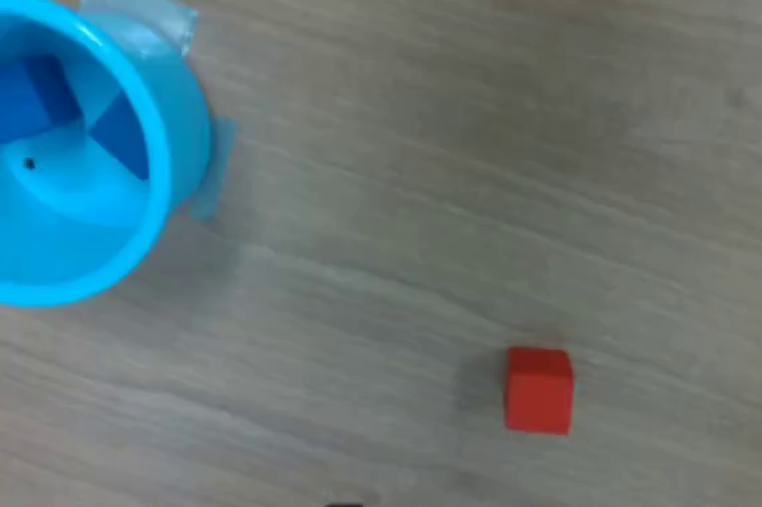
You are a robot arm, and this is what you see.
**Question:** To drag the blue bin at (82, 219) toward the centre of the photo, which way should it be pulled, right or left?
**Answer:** Right.

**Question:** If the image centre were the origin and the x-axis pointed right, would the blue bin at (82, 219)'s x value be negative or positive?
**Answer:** Negative.

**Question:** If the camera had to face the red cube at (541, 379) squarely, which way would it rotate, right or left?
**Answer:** Right.

